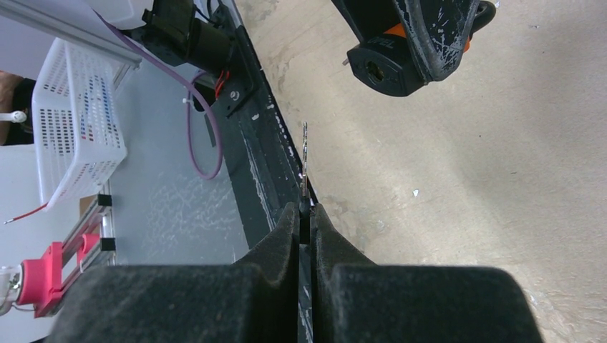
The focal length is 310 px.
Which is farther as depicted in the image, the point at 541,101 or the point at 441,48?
the point at 541,101

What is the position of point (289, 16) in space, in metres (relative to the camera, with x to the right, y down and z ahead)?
(-0.026, -0.213, 0.409)

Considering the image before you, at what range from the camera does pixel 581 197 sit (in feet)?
0.656

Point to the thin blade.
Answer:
(305, 161)

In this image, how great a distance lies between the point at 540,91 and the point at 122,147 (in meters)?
0.730

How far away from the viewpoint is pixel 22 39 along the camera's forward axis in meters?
0.697

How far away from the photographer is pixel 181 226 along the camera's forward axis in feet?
1.625

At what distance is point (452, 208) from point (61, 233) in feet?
9.500

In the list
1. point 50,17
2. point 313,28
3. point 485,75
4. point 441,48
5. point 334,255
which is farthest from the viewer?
point 50,17

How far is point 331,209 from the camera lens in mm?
326

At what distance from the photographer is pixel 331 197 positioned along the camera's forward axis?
32.7 cm

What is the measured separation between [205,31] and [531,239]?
43.8cm

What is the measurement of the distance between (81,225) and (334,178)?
2.338 ft

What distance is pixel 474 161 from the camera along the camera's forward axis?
243 millimetres

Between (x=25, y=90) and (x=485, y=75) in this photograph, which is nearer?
(x=485, y=75)

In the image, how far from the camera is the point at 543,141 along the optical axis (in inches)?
8.53

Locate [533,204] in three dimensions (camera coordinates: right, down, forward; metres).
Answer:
(0.157, 0.019, 0.216)

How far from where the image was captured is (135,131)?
2.206 ft
